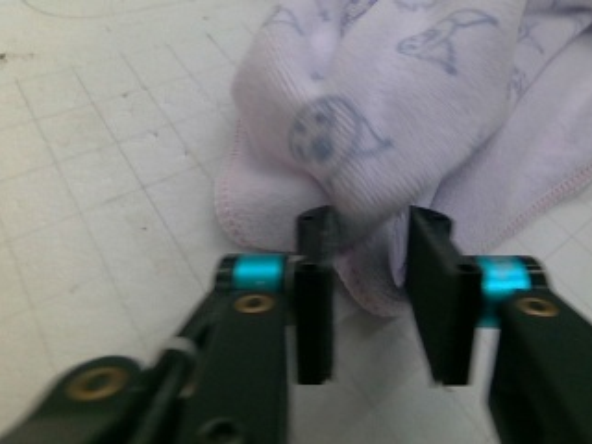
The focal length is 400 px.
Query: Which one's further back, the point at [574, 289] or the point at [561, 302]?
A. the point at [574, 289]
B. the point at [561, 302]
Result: A
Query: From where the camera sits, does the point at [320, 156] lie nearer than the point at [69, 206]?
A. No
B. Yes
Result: B
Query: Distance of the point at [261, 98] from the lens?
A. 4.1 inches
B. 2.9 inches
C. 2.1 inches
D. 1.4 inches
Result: A
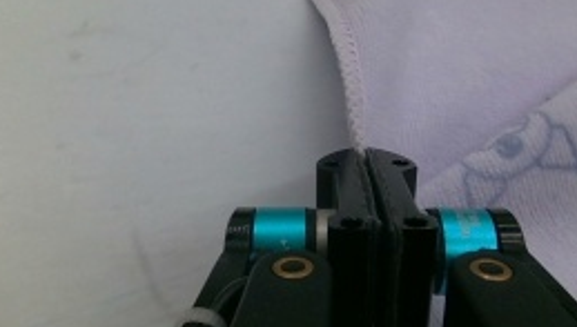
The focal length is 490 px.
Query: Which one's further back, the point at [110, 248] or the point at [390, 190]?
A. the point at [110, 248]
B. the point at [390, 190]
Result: A
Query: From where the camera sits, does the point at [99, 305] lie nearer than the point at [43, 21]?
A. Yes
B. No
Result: A
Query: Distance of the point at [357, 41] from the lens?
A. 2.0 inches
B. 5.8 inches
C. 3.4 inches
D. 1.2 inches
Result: B
